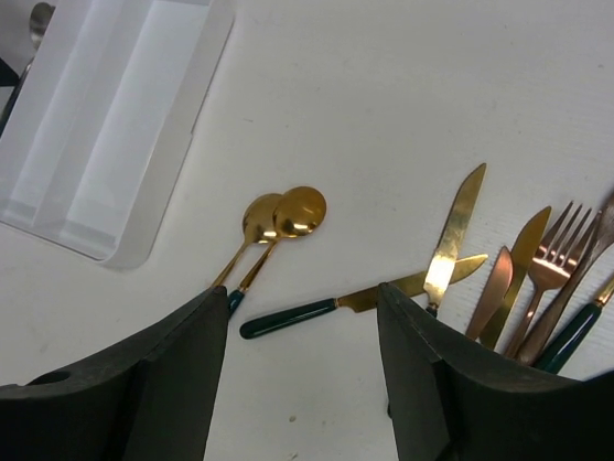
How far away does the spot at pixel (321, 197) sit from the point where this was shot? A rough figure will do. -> It's 356 mm away.
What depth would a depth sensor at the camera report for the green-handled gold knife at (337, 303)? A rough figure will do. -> 334 mm from the camera.
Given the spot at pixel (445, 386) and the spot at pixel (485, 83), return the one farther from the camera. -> The spot at pixel (485, 83), it's more distant.
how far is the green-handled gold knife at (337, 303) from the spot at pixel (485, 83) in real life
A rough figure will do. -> ~207 mm
